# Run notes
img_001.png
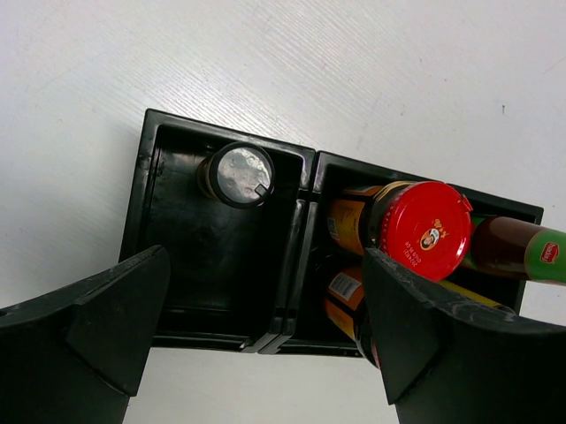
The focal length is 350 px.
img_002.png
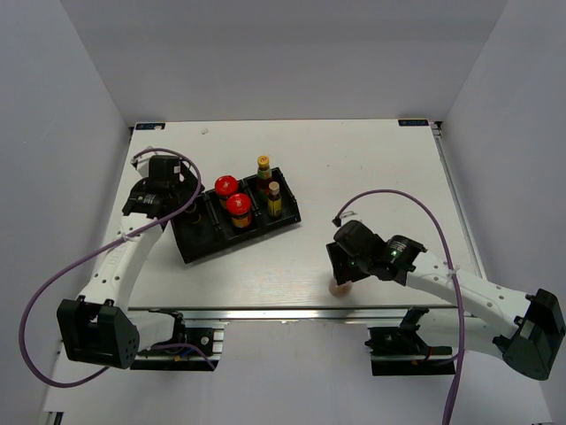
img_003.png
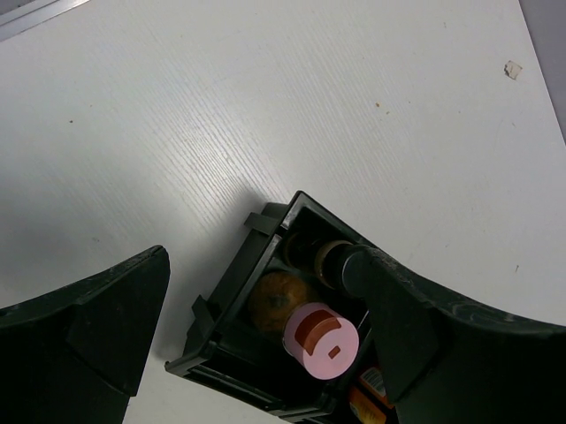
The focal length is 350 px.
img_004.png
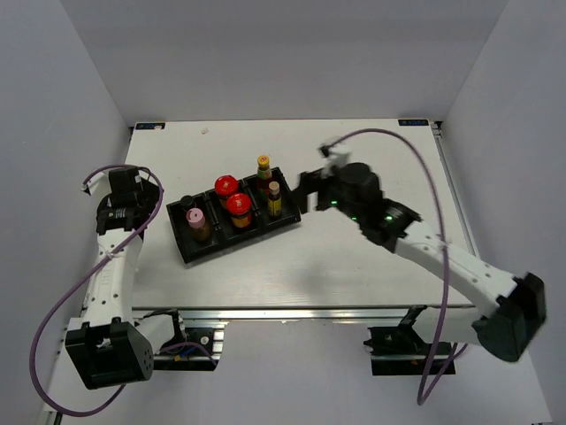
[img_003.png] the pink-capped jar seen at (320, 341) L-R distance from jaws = Right by 36 mm.
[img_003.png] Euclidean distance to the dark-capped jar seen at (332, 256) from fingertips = 123 mm.
